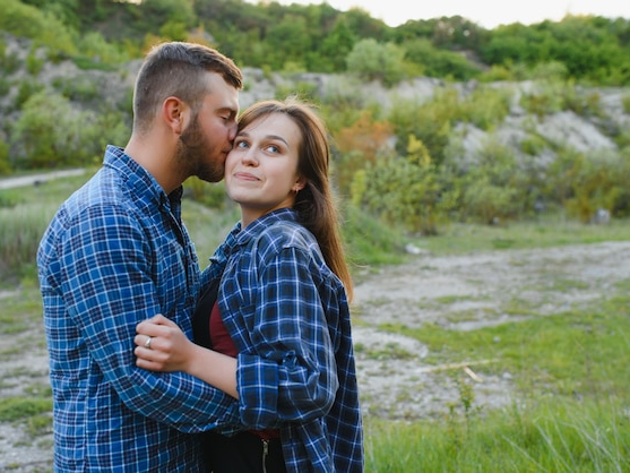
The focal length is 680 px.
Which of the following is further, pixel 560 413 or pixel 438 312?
pixel 438 312

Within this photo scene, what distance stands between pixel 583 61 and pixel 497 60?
610 cm

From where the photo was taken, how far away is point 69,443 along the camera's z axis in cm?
174

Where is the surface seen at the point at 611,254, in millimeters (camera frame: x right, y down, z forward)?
(5738, 339, 13186)

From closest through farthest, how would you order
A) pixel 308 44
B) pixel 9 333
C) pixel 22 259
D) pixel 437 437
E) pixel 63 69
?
pixel 437 437
pixel 9 333
pixel 22 259
pixel 63 69
pixel 308 44

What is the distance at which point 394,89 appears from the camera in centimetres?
3507

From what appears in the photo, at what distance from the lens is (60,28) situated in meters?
37.3

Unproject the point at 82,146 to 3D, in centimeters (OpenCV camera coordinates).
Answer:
(-817, -315, 2384)

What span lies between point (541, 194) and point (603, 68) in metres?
27.2

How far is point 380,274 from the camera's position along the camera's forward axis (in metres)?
11.3

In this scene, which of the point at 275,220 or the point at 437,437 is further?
the point at 437,437

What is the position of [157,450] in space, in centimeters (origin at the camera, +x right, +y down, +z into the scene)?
(-41, 56, 179)

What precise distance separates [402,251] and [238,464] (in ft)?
38.9

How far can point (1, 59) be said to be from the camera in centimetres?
2919

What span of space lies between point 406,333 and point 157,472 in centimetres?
622

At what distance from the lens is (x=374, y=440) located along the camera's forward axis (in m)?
3.83

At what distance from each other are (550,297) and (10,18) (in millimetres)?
33639

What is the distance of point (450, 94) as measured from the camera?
102 feet

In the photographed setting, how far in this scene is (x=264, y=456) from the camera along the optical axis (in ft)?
5.94

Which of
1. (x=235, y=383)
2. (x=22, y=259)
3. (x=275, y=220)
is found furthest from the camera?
(x=22, y=259)

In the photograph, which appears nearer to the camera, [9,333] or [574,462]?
[574,462]

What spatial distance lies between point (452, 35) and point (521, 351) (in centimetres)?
4939

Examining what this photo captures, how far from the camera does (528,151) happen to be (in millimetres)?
28491
